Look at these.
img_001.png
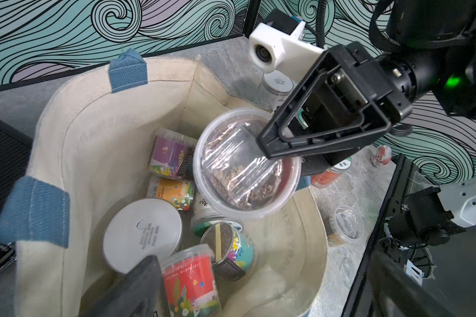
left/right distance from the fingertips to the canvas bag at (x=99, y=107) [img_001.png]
Left 6.8 in
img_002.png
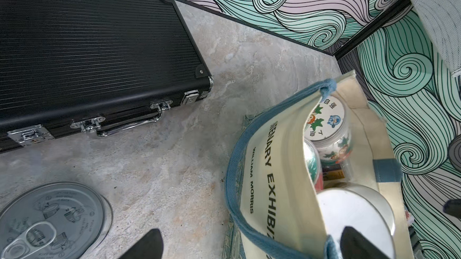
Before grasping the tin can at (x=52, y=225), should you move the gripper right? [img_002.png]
Nope
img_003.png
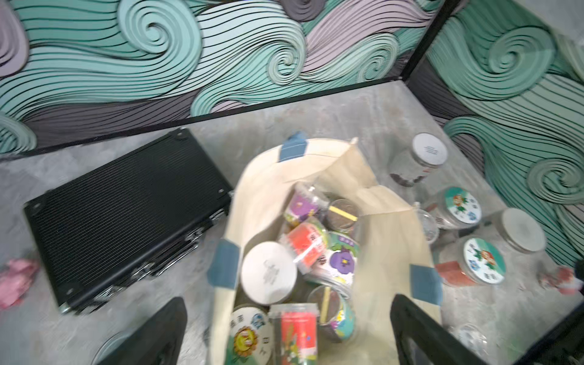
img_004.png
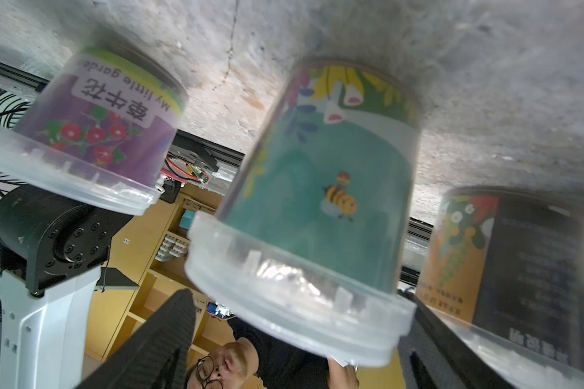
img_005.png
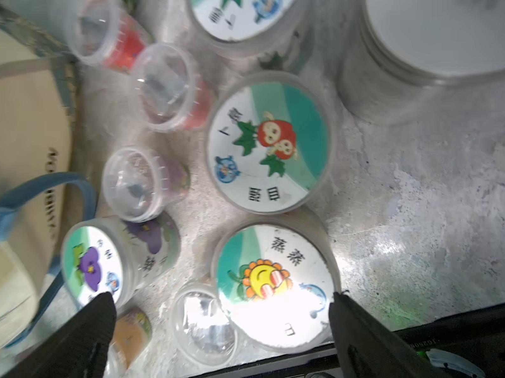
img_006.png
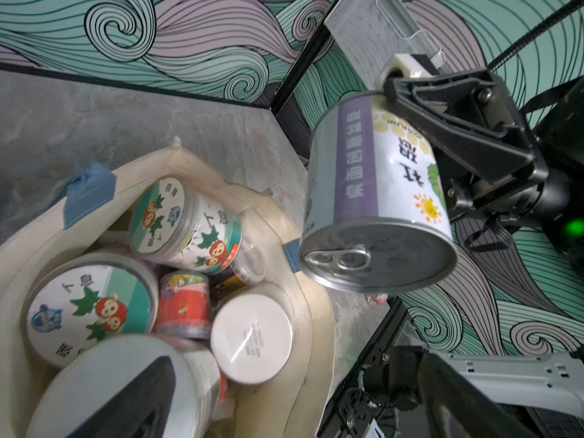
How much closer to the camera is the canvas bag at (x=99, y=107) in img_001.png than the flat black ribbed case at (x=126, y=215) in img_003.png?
5.3 in
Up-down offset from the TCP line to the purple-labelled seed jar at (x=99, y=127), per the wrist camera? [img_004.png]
Up 2.2 in
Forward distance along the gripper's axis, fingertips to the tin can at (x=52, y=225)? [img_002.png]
1.8 in
